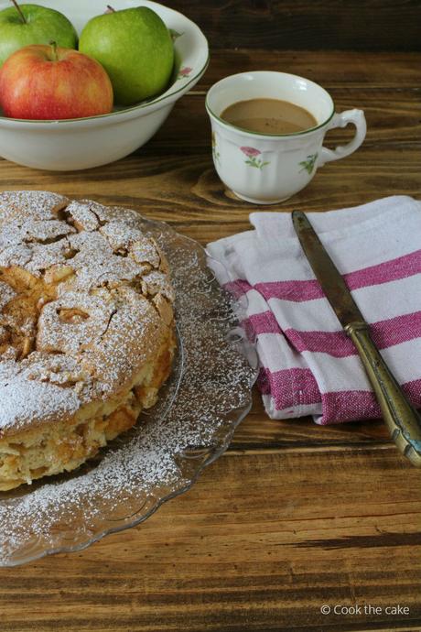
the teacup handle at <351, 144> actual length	0.049 meters
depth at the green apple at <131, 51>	0.747 meters
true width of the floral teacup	0.091 meters
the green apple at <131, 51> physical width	0.069 meters
